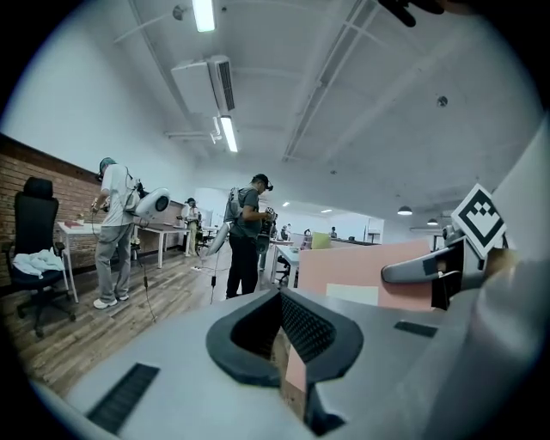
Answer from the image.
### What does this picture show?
A fisheye view from a gripper shows a bright office with a brick wall, desks, a black chair and several people standing and wearing equipment on their backs.

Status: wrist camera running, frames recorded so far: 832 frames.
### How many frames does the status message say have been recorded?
The status message says 832 frames have been recorded.

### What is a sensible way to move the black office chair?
Roll it gently on its wheels

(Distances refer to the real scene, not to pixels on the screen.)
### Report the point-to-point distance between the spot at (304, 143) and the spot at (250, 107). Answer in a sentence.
I'd say 5.9 ft.

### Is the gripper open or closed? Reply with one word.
Open

